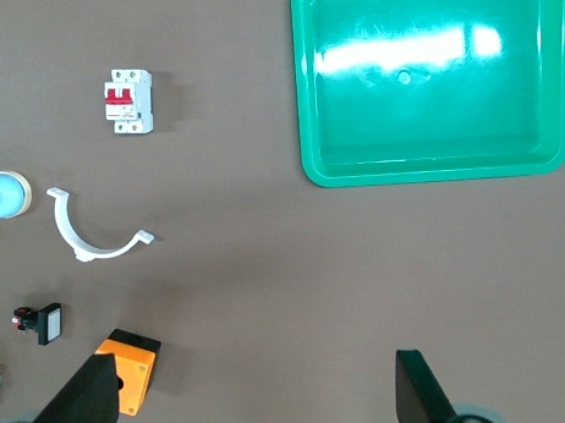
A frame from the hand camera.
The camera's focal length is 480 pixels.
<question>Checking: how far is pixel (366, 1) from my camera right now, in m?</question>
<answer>Pixel (366, 1) lies at roughly 0.575 m from the camera.</answer>
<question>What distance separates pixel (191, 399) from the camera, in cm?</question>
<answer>The estimated depth of pixel (191, 399) from the camera is 71.0 cm.</answer>
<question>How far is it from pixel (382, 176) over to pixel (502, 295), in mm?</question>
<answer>The straight-line distance between pixel (382, 176) and pixel (502, 295) is 240 mm.</answer>
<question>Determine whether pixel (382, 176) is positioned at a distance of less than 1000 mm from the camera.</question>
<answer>yes</answer>
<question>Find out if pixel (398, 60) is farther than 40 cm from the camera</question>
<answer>yes</answer>
